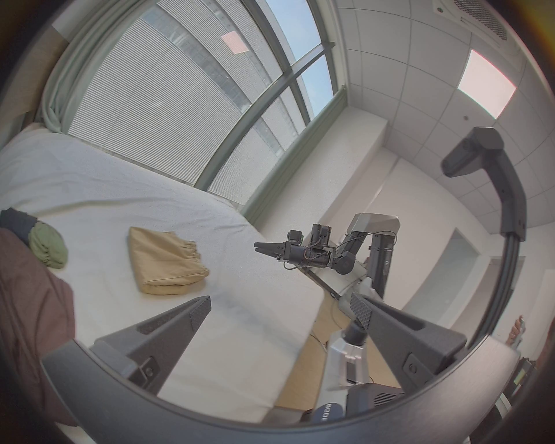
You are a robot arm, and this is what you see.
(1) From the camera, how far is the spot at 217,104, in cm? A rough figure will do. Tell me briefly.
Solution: The depth is 109 cm.
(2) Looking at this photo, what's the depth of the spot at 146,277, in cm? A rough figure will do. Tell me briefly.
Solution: Estimated at 29 cm.
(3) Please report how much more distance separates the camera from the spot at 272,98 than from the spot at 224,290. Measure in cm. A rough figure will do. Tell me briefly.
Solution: Estimated 79 cm.
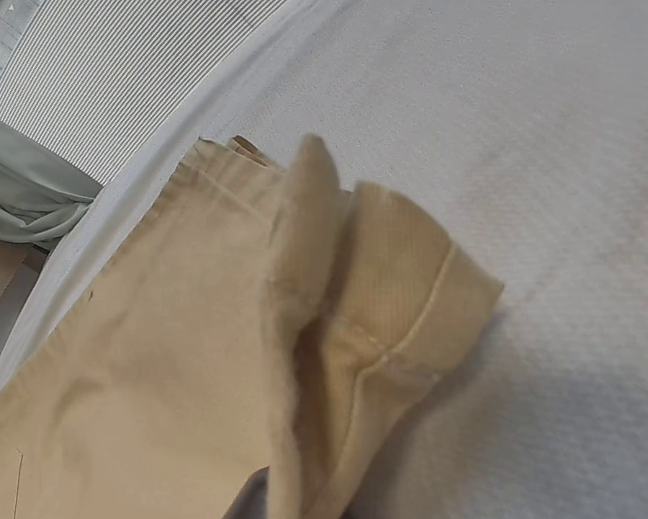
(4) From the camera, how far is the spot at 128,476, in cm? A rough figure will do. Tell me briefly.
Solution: The depth is 11 cm.
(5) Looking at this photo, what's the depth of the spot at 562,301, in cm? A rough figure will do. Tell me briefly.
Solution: Estimated at 6 cm.
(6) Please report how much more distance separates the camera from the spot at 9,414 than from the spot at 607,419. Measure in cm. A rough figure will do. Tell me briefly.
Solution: Estimated 15 cm.
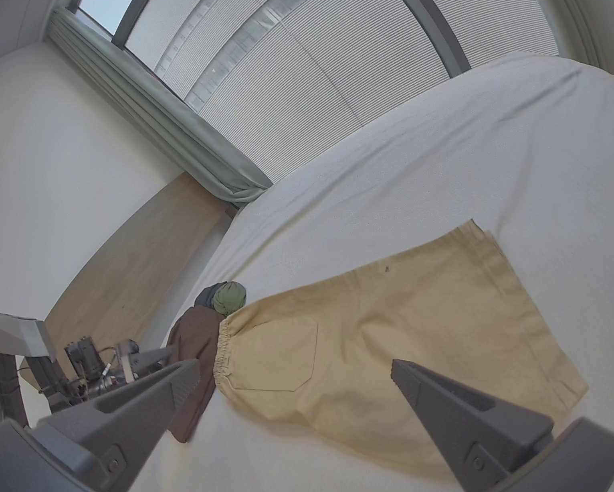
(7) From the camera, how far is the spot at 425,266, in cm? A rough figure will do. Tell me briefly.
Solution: The depth is 25 cm.
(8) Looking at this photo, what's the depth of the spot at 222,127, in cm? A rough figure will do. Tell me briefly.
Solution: Estimated at 118 cm.
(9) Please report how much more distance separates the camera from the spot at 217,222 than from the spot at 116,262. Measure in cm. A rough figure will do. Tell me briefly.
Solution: Estimated 63 cm.
